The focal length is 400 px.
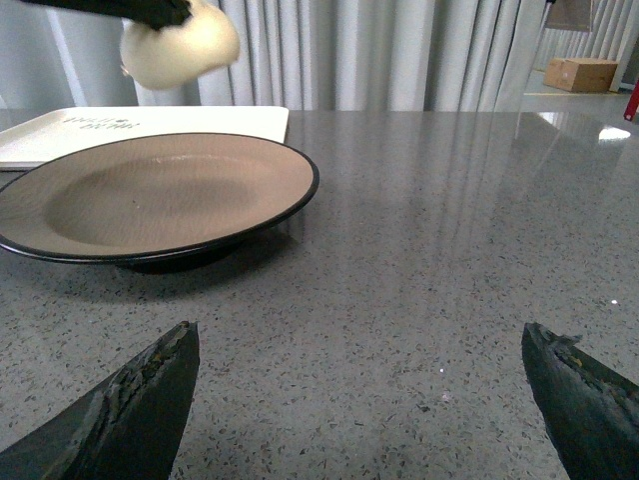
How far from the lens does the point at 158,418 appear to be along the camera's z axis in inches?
3.21

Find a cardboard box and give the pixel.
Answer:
[582,72]

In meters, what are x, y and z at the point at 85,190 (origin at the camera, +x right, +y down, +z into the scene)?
(-0.190, -0.044, 0.320)

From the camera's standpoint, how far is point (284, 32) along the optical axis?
646mm

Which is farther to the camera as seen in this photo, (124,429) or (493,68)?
(493,68)

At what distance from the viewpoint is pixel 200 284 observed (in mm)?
259

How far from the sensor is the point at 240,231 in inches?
9.29

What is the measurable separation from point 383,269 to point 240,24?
0.56 metres

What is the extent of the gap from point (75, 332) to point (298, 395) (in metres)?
0.13

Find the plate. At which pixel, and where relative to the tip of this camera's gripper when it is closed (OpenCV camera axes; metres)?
(150, 190), offset (-0.156, -0.070, 0.245)

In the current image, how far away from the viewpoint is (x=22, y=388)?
18.7cm

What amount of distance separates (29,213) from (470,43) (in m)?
0.67

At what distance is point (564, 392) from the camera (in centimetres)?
8.3

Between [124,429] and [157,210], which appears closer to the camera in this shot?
[124,429]

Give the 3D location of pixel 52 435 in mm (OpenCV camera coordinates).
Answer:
(-43, 31, 63)

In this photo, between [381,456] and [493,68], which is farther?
[493,68]

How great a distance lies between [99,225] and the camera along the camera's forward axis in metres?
0.30

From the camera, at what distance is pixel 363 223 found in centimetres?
33.8

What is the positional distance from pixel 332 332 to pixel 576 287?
0.549ft
